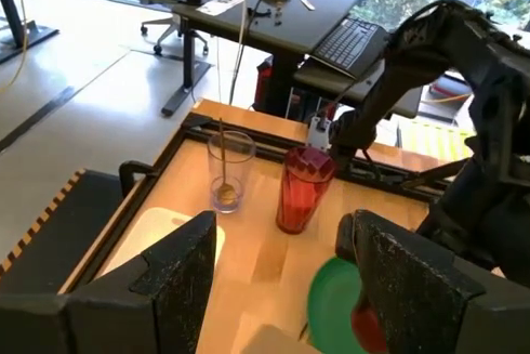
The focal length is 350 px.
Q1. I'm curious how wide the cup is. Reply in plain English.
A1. I'd say 7.4 cm.

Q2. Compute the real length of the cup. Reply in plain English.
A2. It comes to about 16.9 cm.

